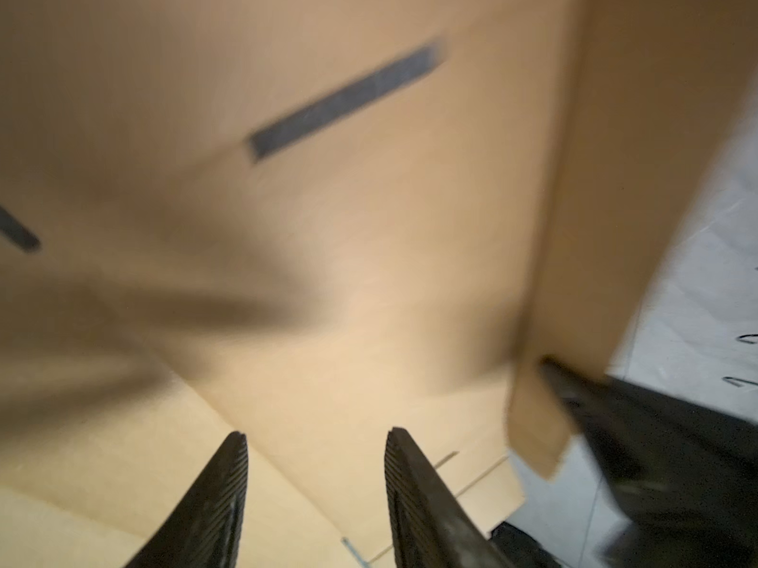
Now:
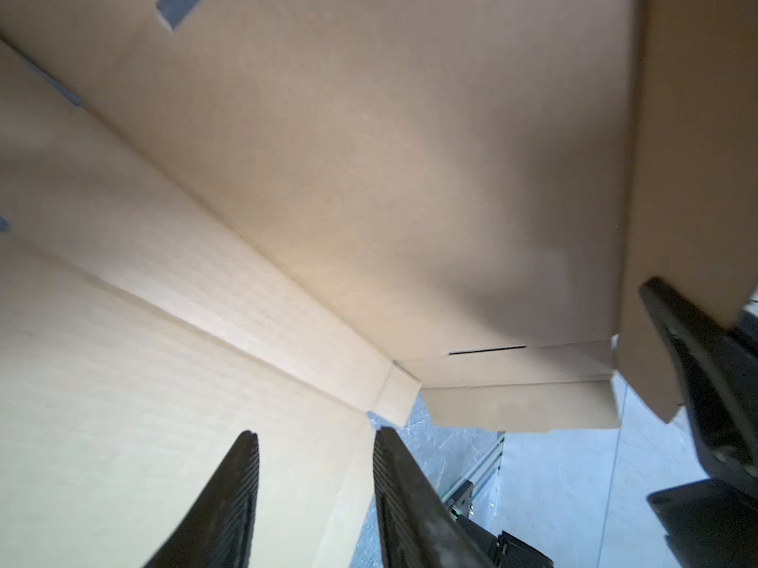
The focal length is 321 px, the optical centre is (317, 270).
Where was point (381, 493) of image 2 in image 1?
on the gripper
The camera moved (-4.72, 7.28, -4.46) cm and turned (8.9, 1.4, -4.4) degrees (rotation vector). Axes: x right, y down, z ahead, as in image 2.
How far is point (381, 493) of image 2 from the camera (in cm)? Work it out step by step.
In image 1: it moves with the camera, so can't triangulate
Depth ≈ 8.7 cm
